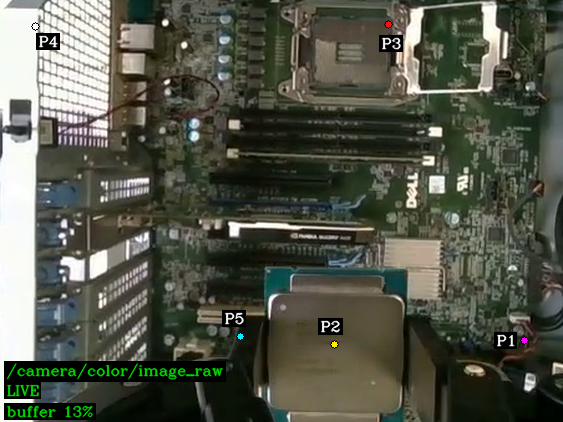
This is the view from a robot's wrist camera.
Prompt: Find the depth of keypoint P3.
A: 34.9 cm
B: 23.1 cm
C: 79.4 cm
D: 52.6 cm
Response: A

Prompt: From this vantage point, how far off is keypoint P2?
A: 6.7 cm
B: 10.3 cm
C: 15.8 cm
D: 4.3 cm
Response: C

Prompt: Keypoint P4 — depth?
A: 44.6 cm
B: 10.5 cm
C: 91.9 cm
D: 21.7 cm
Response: D

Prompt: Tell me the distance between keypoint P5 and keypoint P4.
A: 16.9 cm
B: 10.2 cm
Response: A

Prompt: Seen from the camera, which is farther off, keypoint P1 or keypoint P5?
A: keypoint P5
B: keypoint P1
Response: B

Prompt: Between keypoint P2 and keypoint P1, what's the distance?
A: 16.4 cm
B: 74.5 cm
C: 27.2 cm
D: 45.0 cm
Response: C

